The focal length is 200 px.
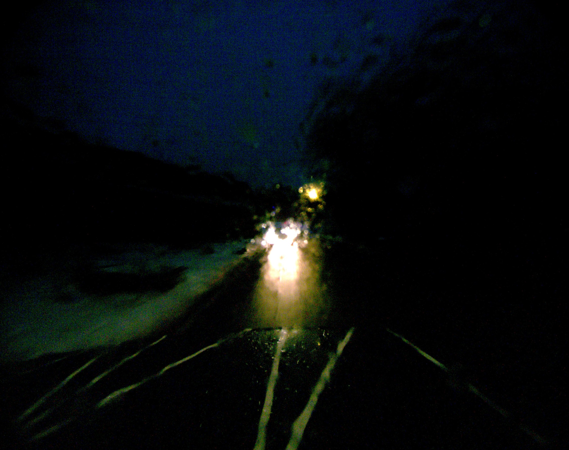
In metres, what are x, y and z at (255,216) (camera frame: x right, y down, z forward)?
(-4.36, -1.62, 29.31)

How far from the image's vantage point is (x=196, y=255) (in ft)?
35.1

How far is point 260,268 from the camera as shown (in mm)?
8000

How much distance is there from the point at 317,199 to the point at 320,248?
47.7 feet

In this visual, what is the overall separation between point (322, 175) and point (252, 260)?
22.7 feet

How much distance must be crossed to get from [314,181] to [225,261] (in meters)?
7.64

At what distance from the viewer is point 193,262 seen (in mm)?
8755

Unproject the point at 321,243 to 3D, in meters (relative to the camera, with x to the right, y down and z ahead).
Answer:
(2.65, 1.19, 14.69)

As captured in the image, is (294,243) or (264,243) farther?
(264,243)

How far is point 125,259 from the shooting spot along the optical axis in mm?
9080

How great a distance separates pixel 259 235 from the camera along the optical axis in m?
29.7

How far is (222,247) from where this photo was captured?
1446 centimetres

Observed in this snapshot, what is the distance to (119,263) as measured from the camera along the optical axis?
8.16m

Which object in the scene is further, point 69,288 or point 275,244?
point 275,244

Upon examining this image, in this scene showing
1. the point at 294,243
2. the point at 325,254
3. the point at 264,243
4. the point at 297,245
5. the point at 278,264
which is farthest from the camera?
the point at 264,243

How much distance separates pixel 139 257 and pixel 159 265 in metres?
2.81

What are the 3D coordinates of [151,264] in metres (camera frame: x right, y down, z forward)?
(-5.42, 1.51, 8.07)

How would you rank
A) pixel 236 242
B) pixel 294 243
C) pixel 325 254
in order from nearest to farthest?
pixel 325 254 < pixel 294 243 < pixel 236 242

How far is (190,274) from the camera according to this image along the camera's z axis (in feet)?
21.9

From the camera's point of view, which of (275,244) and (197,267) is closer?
(197,267)

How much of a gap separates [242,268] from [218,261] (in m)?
1.73

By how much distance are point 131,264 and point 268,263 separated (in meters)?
5.58

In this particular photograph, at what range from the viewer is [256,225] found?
2923cm
